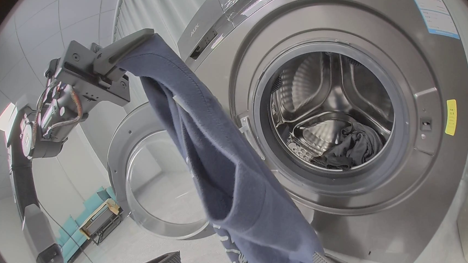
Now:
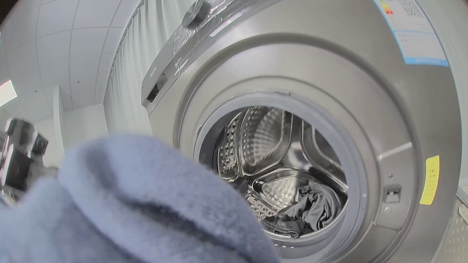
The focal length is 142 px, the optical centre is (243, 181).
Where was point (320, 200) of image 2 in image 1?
[363, 139]
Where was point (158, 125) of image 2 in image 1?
[207, 79]
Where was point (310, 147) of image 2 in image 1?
[350, 90]
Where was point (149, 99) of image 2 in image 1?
[193, 57]
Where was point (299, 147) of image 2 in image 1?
[340, 92]
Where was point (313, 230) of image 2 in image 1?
[360, 164]
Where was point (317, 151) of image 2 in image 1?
[357, 94]
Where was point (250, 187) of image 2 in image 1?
[291, 133]
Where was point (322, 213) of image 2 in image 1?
[365, 150]
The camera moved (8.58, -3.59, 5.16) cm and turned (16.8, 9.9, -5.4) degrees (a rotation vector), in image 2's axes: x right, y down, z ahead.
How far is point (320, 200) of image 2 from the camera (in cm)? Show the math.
Same point in image 1: (363, 139)
Lens distortion: too large to triangulate
Estimated depth ≈ 35.5 cm
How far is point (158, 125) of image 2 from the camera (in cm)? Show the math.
Same point in image 1: (207, 79)
Lens distortion: too large to triangulate
Estimated depth ≈ 32.4 cm
